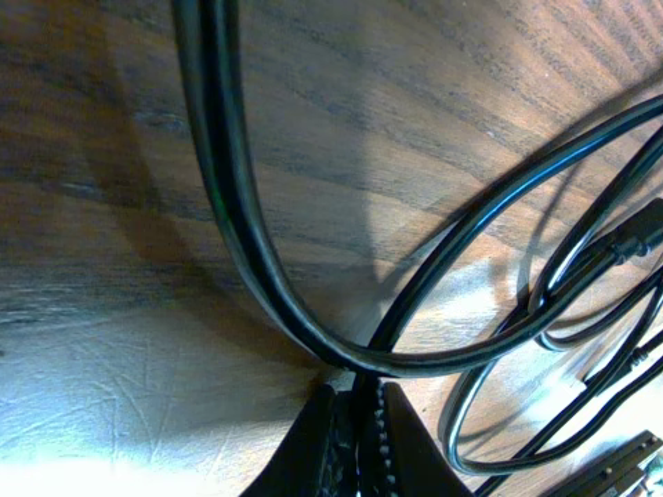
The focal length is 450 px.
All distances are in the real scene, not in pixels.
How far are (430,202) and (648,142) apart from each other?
73 millimetres

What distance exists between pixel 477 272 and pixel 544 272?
0.03 m

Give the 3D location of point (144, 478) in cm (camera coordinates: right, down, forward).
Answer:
(-3.2, 4.0, 7.9)

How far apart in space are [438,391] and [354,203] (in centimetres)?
7.7

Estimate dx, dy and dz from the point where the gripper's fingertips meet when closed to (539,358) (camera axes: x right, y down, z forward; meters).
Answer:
(0.071, 0.006, 0.062)

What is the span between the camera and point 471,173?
81 mm

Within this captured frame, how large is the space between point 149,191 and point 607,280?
15.5 cm

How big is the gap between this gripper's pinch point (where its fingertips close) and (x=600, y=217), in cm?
8.1

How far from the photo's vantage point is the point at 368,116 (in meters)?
0.06

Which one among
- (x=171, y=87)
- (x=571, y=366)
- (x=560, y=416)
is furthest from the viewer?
(x=560, y=416)

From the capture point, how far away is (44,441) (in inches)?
2.50

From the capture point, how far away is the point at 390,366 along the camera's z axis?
89mm

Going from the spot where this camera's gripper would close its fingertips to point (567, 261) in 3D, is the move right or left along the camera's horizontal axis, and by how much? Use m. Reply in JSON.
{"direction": "right", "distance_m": 0.058}

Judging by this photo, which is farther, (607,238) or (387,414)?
(607,238)

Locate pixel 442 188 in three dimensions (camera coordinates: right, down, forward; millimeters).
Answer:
(20, -11, 79)

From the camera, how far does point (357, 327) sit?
89 millimetres

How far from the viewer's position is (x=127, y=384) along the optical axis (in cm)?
6.6

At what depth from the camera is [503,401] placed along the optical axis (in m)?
0.16

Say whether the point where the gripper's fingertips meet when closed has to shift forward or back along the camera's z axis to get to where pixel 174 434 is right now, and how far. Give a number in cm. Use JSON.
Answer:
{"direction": "back", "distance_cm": 1.8}

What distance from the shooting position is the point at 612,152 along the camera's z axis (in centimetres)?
10.6

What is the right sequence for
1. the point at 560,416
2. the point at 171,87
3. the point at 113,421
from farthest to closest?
1. the point at 560,416
2. the point at 113,421
3. the point at 171,87

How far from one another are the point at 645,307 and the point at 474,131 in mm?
176

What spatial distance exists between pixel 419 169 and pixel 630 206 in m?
0.10

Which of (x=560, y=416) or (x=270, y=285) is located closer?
(x=270, y=285)

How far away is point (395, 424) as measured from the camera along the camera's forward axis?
0.07 meters

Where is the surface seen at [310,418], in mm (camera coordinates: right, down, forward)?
(-3, 28, 74)

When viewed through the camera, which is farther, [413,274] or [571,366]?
[571,366]
